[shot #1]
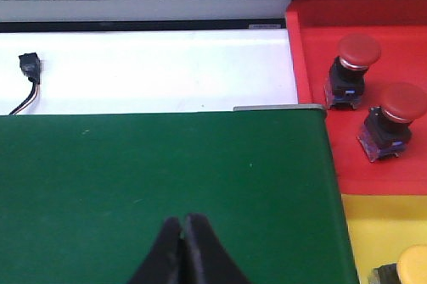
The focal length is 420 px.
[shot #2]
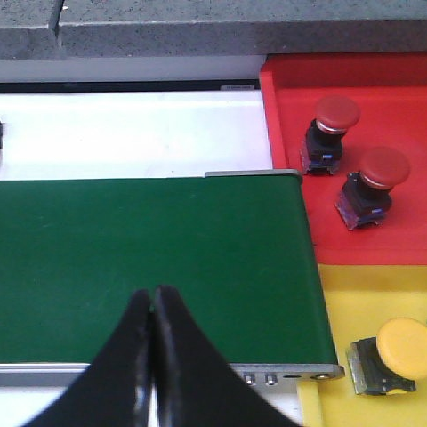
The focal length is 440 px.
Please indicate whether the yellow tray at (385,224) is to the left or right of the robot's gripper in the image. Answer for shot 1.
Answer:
Right
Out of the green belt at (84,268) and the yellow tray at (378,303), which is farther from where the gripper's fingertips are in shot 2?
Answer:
The yellow tray
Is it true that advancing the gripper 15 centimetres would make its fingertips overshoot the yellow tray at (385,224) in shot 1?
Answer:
No
